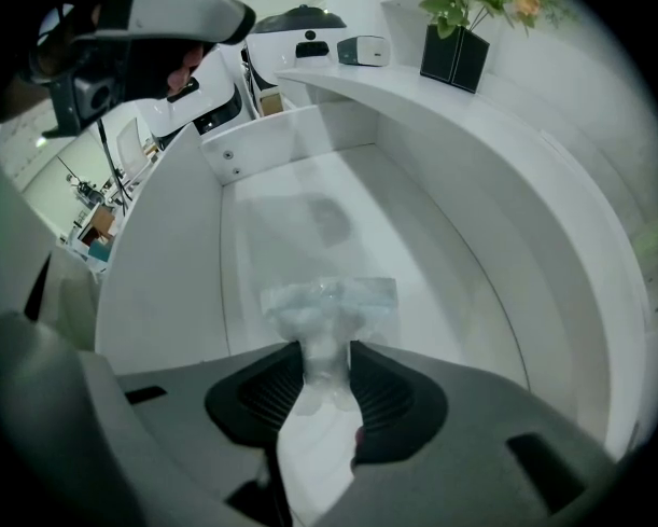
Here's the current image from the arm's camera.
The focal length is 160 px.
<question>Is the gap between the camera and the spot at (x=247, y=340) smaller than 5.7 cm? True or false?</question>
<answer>false</answer>
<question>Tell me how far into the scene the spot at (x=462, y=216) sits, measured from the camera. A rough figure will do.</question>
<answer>16 cm</answer>
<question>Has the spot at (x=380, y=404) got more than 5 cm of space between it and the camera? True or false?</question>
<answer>true</answer>
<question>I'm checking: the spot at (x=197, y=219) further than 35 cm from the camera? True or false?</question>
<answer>false</answer>
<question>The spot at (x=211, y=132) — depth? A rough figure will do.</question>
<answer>60 cm</answer>
